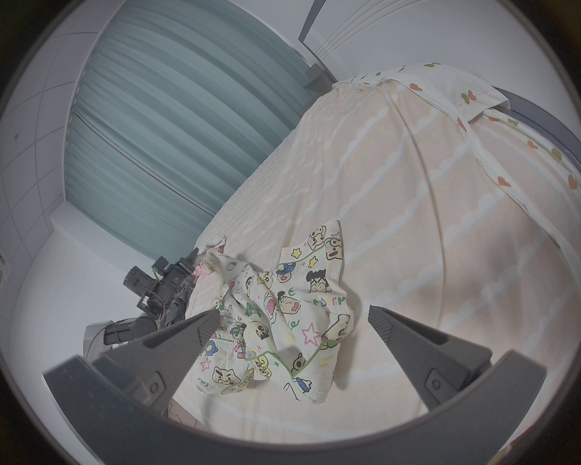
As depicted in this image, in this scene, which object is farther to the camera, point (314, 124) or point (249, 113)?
point (249, 113)

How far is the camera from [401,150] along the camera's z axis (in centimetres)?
18.1

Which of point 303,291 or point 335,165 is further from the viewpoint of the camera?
point 335,165

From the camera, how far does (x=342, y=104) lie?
33.6 centimetres

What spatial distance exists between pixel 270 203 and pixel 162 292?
431 millimetres

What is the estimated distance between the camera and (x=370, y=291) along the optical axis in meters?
0.175

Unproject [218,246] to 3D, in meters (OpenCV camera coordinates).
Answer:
(-0.351, 0.070, 0.726)

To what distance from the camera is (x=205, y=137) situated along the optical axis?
1.168 m

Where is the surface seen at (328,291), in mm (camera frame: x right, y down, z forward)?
(57, 86, 216)

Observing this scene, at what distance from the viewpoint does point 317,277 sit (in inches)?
9.30

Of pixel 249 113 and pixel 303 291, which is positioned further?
pixel 249 113

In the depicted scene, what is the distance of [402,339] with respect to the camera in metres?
0.054

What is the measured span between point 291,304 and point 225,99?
151.5 centimetres

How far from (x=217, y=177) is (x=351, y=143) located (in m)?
1.511

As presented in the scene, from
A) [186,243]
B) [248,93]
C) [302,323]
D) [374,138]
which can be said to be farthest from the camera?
[186,243]

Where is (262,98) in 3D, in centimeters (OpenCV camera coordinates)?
(-23.4, -112.4, 105.8)

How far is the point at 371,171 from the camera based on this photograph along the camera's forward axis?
0.728ft

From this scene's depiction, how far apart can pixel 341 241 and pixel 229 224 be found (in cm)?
77.0

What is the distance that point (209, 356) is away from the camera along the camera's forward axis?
218 millimetres

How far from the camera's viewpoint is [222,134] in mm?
1178

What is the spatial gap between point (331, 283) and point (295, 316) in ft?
0.224

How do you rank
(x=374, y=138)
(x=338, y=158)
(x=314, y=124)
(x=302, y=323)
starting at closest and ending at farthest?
(x=302, y=323) → (x=374, y=138) → (x=338, y=158) → (x=314, y=124)

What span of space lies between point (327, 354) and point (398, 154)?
27.2 cm
